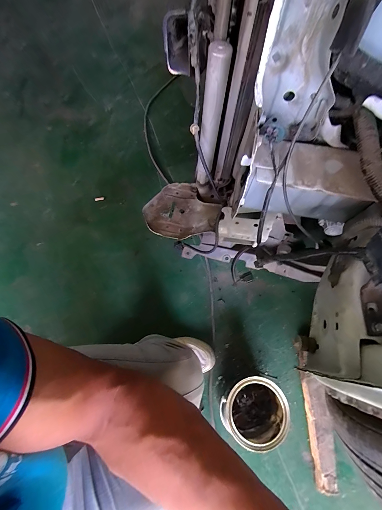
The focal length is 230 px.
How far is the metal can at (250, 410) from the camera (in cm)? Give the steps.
Edge pixels: (255, 376), (255, 452)
Physical span: about 21.8 cm
Apparent span = 452 - 376 = 76 px
Depth = focal length * physical span / apparent span = 230 * 21.8 / 76 = 66.0 cm
